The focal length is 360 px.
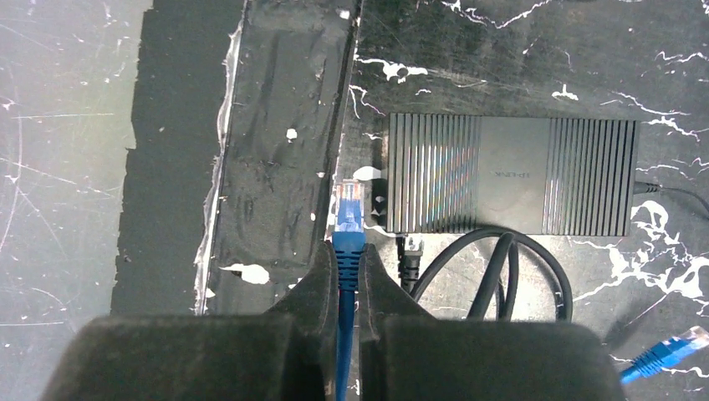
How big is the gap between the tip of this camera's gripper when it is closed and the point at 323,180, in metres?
0.083

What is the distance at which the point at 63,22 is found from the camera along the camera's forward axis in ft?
0.680

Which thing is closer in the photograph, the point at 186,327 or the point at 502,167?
the point at 186,327

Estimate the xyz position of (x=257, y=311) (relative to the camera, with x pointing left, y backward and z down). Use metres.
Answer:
(0.063, -0.231, 0.068)

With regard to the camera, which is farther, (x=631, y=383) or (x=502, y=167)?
(x=631, y=383)

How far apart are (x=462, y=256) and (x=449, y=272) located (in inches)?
0.53

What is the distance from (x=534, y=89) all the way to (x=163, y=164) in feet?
0.753

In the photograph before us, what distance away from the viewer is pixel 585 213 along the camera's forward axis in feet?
0.664

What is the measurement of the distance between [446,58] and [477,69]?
20 millimetres

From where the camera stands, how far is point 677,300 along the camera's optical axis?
23.6 centimetres

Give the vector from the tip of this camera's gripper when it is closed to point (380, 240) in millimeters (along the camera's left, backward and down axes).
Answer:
(-23, -77, 5)

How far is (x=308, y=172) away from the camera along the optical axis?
224 mm

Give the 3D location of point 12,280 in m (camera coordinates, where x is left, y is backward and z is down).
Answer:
(0.212, -0.222, 0.047)

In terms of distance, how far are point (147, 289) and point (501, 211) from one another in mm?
217

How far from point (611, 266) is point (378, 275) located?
204 millimetres

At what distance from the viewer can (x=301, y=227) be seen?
22.7 cm

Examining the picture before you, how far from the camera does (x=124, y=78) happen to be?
21.1 centimetres

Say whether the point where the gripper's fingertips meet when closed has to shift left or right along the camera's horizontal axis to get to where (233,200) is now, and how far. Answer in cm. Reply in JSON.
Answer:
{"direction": "left", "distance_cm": 6.7}

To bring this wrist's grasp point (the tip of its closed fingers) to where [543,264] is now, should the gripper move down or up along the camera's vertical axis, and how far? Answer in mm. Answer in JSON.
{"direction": "down", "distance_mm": 21}

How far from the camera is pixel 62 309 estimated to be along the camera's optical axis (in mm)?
224

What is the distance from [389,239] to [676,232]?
187 millimetres

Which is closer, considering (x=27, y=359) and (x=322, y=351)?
(x=322, y=351)

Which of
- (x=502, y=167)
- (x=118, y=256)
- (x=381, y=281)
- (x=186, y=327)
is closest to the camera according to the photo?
(x=186, y=327)

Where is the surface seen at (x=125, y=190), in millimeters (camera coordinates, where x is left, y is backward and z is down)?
(139, -218, -9)

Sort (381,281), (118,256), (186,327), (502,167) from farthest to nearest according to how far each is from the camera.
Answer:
1. (118,256)
2. (502,167)
3. (381,281)
4. (186,327)

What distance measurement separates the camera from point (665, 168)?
22.7 centimetres

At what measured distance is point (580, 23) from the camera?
0.711ft
